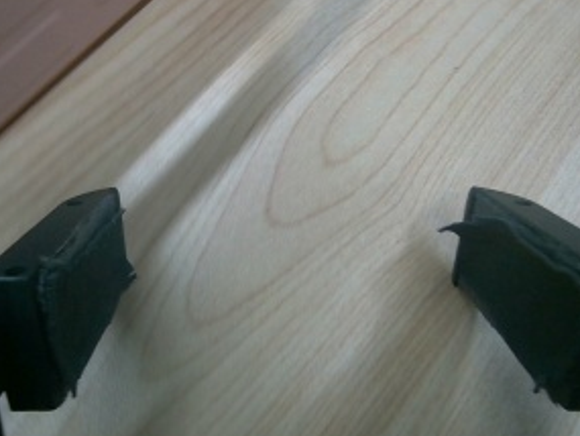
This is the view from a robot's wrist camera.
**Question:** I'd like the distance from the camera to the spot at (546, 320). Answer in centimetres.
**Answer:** Around 7.0 cm.

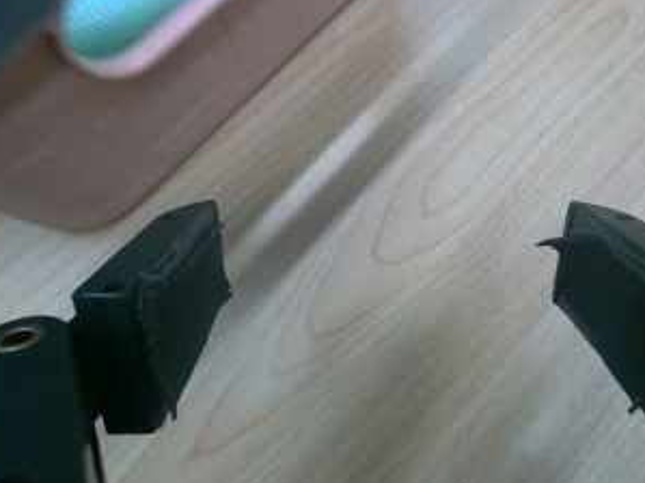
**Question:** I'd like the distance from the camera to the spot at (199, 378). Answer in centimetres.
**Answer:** Around 14.2 cm.

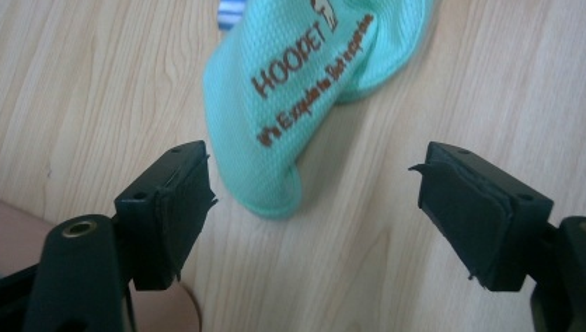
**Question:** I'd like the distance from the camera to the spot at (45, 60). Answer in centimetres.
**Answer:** Around 23.0 cm.

